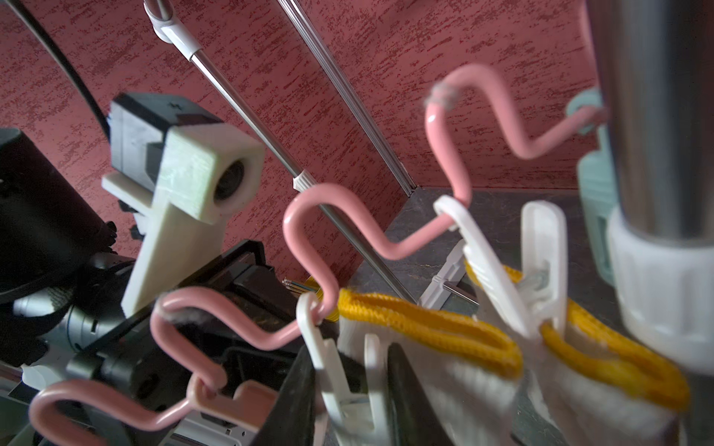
What distance is the white plastic clip seen at (322, 359) from the robot's fingertips? A rough figure will do. Tell me briefly. -> Approximately 20 millimetres.
